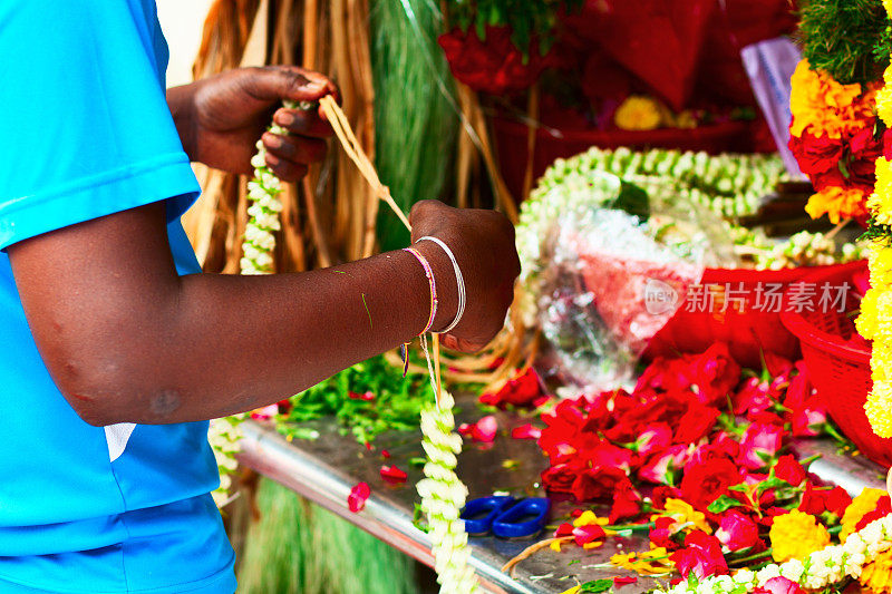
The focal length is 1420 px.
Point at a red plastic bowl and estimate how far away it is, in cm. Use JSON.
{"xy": [738, 317], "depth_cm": 172.1}
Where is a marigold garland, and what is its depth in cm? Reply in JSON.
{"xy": [834, 140], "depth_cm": 143.8}
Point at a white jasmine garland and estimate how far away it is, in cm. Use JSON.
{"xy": [251, 265], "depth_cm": 157.2}
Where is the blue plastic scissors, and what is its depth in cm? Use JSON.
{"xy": [505, 516], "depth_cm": 151.8}
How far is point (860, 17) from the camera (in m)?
1.369
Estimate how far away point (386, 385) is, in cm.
196.7
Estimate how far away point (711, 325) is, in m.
1.744
